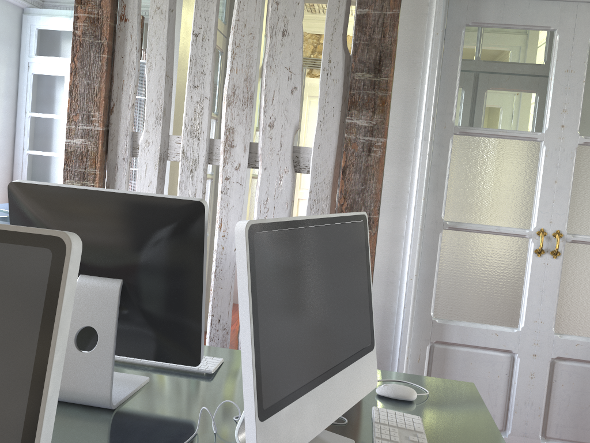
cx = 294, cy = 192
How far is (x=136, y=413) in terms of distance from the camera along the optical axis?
1132mm

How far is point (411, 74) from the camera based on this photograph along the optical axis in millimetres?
2151

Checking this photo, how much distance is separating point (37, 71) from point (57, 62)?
270 millimetres

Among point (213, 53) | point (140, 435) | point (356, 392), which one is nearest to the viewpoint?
point (140, 435)

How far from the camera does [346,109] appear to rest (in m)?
2.25

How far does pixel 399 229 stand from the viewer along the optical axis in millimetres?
2185

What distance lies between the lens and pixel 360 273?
3.87 feet

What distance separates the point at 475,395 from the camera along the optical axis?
4.57 feet

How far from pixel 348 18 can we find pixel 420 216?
35.9 inches

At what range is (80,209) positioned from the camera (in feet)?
3.87

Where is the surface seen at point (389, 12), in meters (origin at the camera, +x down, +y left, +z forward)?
(-0.76, -0.40, 2.15)

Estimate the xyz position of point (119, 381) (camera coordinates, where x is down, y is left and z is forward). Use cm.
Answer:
(47, 43, 126)

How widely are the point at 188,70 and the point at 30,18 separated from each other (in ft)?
14.7

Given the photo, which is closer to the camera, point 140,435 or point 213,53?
point 140,435

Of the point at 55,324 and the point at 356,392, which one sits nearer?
the point at 55,324

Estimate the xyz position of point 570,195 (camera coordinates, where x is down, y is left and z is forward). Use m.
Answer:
(0.01, -1.16, 2.15)

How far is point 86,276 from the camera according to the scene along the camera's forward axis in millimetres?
1194

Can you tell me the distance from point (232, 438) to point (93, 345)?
1.43 ft

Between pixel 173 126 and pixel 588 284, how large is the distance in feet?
6.74

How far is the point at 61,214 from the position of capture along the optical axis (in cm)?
119

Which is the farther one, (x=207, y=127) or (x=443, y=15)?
(x=207, y=127)

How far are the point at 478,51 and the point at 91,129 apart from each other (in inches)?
69.0

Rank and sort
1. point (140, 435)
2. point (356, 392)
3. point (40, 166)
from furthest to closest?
1. point (40, 166)
2. point (356, 392)
3. point (140, 435)
